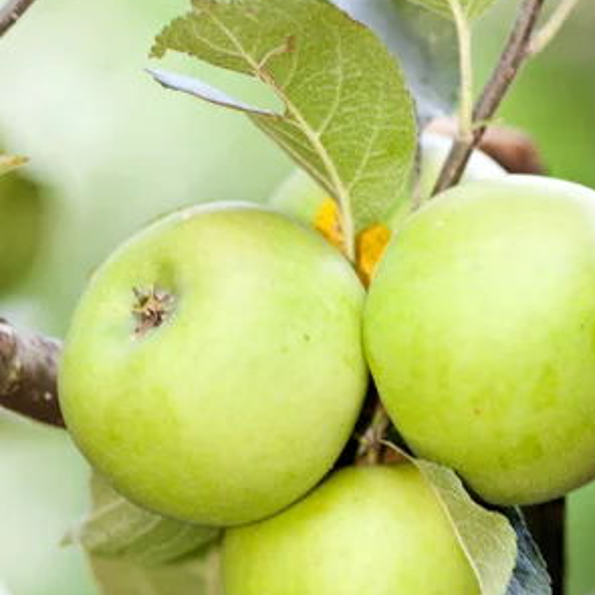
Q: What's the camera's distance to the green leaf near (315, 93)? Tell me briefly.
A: Roughly 51.1 centimetres from the viewpoint.
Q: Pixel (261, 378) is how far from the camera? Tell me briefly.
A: About 48.9 centimetres from the camera.
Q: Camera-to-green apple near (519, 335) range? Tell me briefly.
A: Its depth is about 48.1 centimetres.
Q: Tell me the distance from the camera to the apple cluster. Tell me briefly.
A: About 49.1 centimetres from the camera.
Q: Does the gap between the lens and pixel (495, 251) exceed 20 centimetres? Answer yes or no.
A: yes
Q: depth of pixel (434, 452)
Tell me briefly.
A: It's 50.2 centimetres away.
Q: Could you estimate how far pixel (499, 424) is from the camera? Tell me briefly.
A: It's 48.8 centimetres away.
